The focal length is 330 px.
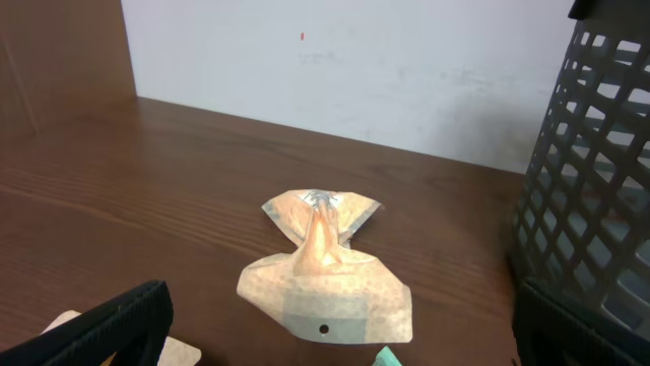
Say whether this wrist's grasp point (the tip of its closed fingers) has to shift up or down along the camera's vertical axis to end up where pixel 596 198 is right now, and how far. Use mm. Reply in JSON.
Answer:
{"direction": "up", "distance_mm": 23}

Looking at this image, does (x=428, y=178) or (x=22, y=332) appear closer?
(x=22, y=332)

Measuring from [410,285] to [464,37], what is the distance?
0.390 meters

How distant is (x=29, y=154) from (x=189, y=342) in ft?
1.316

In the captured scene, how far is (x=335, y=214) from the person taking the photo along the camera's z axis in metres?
0.351

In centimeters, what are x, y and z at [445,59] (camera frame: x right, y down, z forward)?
(18.8, -19.8, 52.3)

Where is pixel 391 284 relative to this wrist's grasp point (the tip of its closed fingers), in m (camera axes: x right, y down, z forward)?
(0.055, 0.051, 0.182)

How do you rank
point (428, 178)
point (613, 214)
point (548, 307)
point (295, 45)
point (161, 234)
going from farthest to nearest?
point (295, 45), point (428, 178), point (161, 234), point (613, 214), point (548, 307)

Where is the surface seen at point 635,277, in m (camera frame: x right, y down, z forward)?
(0.186, 0.056, 0.197)

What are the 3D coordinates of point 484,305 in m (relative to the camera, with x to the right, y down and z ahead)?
(0.152, 0.117, 0.316)

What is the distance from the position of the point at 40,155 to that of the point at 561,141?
24.65 inches

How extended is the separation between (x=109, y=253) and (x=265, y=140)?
31.2cm

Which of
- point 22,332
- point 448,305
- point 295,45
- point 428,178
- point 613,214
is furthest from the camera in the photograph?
point 295,45

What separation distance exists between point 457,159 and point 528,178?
25.0 cm

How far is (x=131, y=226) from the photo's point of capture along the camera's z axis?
1.161ft

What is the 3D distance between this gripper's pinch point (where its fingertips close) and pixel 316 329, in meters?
0.187

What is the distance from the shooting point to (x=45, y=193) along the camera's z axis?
0.384 m

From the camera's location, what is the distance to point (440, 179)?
527 mm

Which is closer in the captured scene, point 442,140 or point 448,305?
point 448,305

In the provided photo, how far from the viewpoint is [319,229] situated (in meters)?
0.314

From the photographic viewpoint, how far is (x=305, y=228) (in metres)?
0.341

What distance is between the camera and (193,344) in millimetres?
251

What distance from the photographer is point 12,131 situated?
47.4 cm

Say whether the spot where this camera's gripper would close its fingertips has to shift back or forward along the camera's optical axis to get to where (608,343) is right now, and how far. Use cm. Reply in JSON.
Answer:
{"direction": "back", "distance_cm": 3.7}

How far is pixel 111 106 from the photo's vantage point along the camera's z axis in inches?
24.65

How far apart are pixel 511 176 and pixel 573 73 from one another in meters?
0.323

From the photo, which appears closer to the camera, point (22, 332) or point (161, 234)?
point (22, 332)
